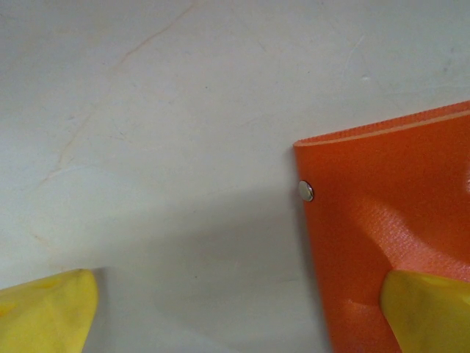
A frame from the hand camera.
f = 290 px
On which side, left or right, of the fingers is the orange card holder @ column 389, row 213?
Right
